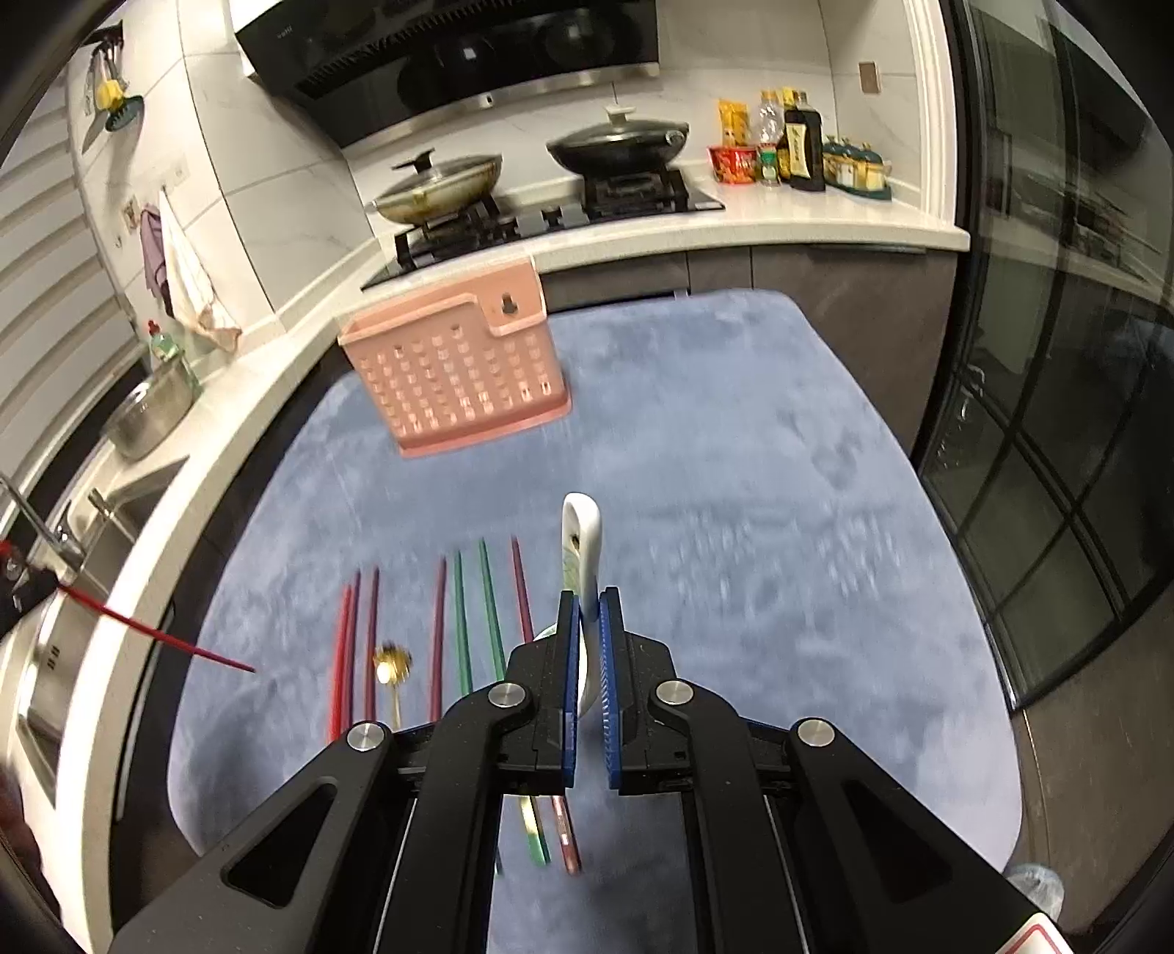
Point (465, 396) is 52 millimetres above the work surface.
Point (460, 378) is 73 millimetres above the work surface.
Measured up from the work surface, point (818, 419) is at 0 millimetres.
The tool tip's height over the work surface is 145 millimetres.
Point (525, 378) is 51 millimetres above the work surface.
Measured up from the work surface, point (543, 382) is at 42 millimetres.
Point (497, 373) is 67 millimetres above the work surface.
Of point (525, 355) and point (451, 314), point (525, 355) is lower.
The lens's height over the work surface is 263 millimetres.
